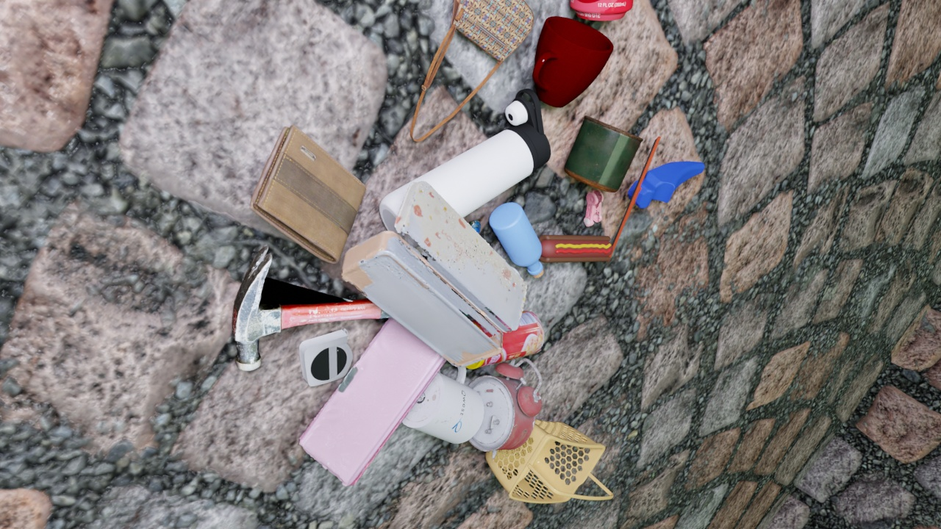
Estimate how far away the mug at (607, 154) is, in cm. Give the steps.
Edges: (614, 127), (589, 185)
Actual size: about 8.9 cm
Size in pixels = sqrt((614 - 589)^2 + (185 - 127)^2) = 63 px
Focal length: about 670 px
Depth = focal length * actual size / size in pixels = 670 * 8.9 / 63 = 94.7 cm
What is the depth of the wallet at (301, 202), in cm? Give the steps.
Edges: (266, 163), (353, 224)
Actual size: about 11.0 cm
Size in pixels = sqrt((353 - 266)^2 + (224 - 163)^2) = 106 px
Depth = focal length * actual size / size in pixels = 670 * 11.0 / 106 = 69.5 cm
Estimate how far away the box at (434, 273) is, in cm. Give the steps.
Edges: (369, 239), (499, 352)
Actual size: about 19.6 cm
Size in pixels = sqrt((499 - 369)^2 + (352 - 239)^2) = 172 px
Depth = focal length * actual size / size in pixels = 670 * 19.6 / 172 = 76.3 cm
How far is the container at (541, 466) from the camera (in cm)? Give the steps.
Edges: (485, 455), (602, 455)
Actual size: about 19.6 cm
Size in pixels = 602 - 485 = 117 px
Depth = focal length * actual size / size in pixels = 670 * 19.6 / 117 = 112.2 cm
